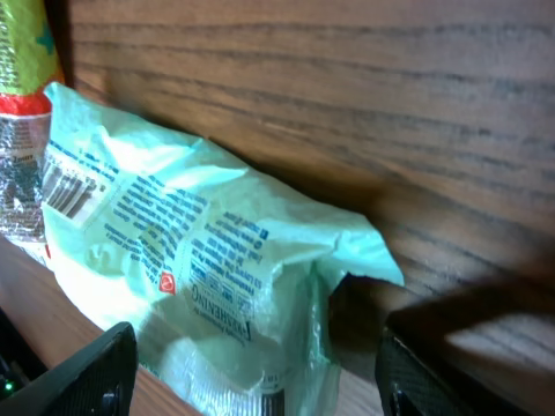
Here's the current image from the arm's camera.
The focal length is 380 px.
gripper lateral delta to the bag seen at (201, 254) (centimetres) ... left: 1.2
